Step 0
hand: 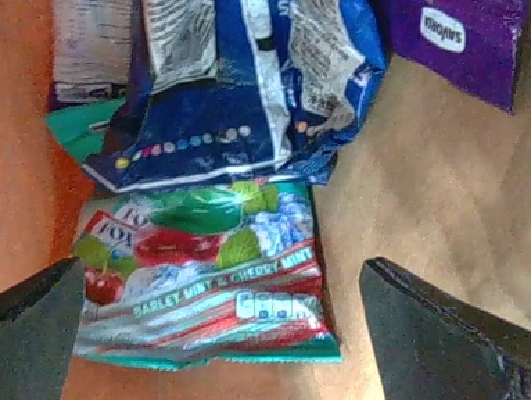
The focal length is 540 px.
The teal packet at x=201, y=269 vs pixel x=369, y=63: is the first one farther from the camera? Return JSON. {"result": true}
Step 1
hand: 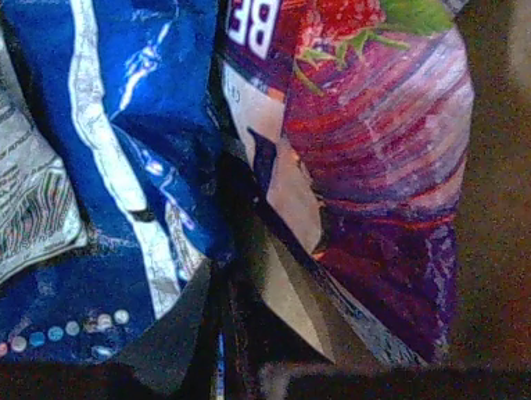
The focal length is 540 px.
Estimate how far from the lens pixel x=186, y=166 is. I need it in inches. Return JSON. {"result_in": 5.8}
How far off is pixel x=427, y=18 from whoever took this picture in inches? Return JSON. {"result_in": 3.1}
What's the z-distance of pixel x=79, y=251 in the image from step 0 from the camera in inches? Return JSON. {"result_in": 10.4}
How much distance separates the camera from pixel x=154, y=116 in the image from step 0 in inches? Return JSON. {"result_in": 9.6}
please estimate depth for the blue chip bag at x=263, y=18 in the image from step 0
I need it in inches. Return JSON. {"result_in": 9.5}
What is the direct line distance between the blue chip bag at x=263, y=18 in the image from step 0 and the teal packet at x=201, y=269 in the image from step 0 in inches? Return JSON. {"result_in": 4.7}
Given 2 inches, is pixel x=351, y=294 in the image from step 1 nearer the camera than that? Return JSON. {"result": false}
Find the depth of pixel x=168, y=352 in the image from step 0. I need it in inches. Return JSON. {"result_in": 9.8}
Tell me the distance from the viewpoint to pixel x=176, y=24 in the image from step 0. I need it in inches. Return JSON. {"result_in": 8.6}
